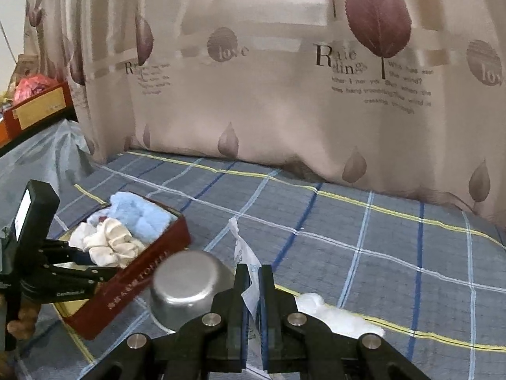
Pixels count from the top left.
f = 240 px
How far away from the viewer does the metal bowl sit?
255mm
